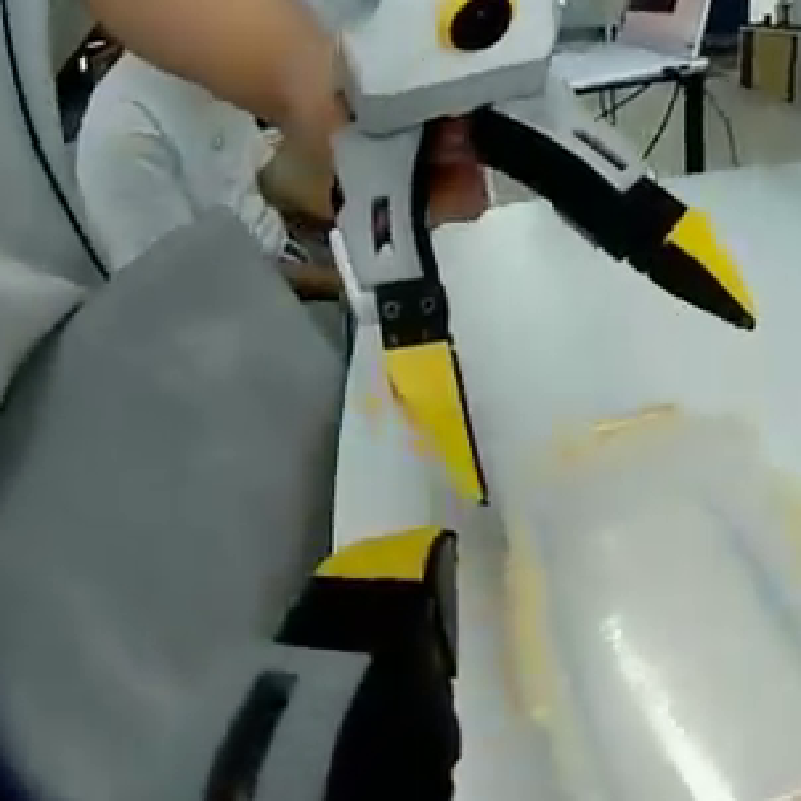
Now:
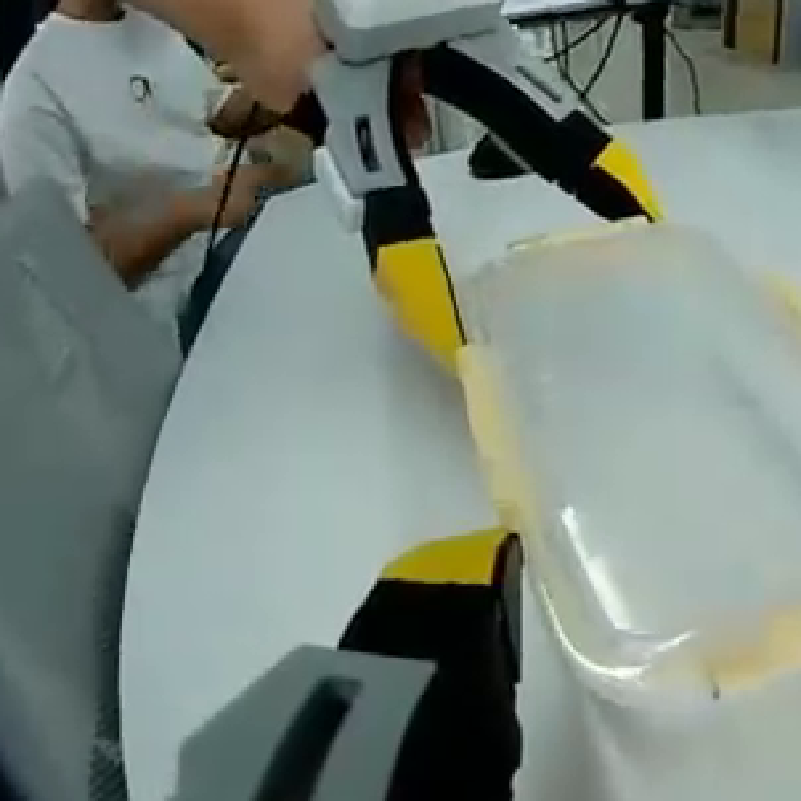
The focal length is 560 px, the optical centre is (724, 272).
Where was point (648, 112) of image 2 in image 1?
[690, 166]
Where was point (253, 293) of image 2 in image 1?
hidden
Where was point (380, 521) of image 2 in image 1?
[564, 451]
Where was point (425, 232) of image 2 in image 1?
moved
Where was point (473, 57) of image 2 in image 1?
moved
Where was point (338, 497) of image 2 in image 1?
[527, 441]
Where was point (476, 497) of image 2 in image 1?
[631, 432]
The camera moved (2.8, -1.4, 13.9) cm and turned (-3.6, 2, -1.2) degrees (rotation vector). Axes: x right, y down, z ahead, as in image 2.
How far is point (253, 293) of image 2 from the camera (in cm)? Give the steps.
In image 1: hidden, so can't triangulate
Depth by eye ≈ 29.4 cm
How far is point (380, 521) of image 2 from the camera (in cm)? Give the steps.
In image 1: (564, 451)
Lens distortion: too large to triangulate
Depth by eye ≈ 17.5 cm
